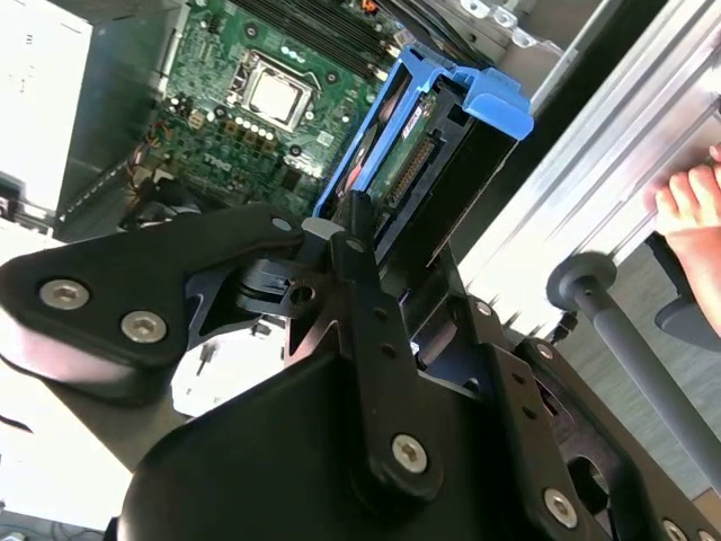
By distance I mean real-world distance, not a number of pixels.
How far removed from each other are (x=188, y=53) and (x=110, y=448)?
0.391 m

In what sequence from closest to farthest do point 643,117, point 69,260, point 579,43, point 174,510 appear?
point 174,510, point 69,260, point 579,43, point 643,117

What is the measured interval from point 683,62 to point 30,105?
1.691 feet

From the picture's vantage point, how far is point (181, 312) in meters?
0.074

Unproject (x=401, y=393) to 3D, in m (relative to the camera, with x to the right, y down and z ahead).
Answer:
(0.007, 0.021, 0.075)

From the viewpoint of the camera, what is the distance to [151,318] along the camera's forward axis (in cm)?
7.0

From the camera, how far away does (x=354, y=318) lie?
87 millimetres

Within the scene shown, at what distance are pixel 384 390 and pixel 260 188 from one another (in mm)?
395

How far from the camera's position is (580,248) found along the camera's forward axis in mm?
507

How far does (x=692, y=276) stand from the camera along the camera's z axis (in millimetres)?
544

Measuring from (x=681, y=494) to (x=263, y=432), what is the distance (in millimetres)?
86

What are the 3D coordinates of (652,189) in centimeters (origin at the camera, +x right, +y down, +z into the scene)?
(31.1, -8.3, 46.8)

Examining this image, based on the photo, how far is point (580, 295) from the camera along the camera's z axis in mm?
505

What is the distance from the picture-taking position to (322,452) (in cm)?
6.7

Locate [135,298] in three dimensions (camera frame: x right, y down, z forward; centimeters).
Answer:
(-3.6, 0.5, 7.2)

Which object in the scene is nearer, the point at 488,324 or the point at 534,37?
the point at 488,324

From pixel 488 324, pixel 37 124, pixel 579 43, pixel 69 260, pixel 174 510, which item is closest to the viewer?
pixel 174 510

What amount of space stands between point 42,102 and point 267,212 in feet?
0.770

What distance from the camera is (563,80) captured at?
0.245 m

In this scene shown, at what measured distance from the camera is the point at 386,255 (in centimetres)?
13.9

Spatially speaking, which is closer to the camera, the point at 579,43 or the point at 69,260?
the point at 69,260

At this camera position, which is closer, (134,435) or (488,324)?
(134,435)

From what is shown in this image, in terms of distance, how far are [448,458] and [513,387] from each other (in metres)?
0.023
